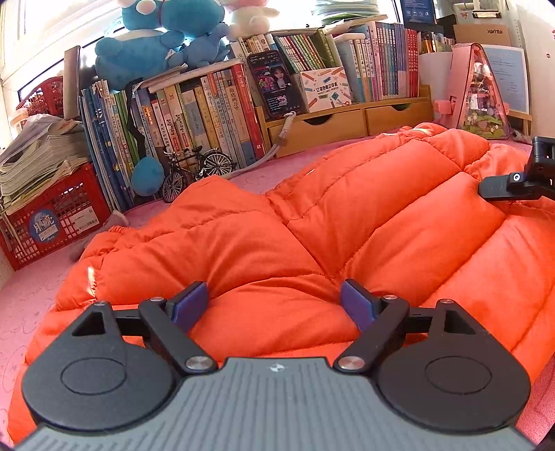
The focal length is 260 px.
- distance from camera to the spot at pixel column 86, row 221? Report lengths in cm.
- 44.2 centimeters
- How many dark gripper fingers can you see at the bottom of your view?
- Two
- Checking: how far is the spot at pixel column 410, row 322 from my camera right now? Report lengths in cm.
- 8.4 centimeters
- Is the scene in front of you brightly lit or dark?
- Brightly lit
- the spot at pixel column 422, row 156 or the small model bicycle located at column 201, row 171 nearer to camera
- The spot at pixel column 422, row 156
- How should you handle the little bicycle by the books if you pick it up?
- Gently, by its frame
- Is the spot at pixel column 346, row 92 more in the foreground than the spot at pixel column 313, row 239? Reply YES or NO.
- NO
